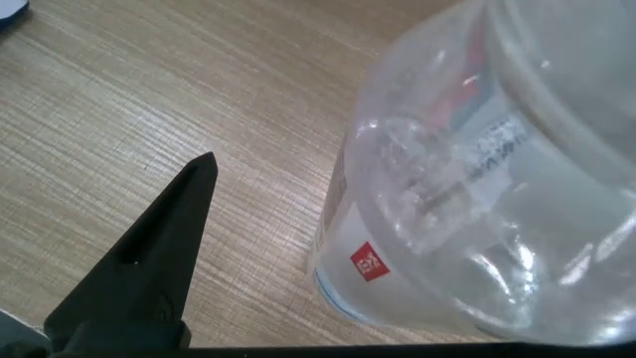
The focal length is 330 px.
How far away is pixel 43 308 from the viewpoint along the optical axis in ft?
0.647

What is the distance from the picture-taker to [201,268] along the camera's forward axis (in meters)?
0.223

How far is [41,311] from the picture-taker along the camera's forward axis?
7.74 inches

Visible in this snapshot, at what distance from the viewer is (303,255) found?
24.2 centimetres
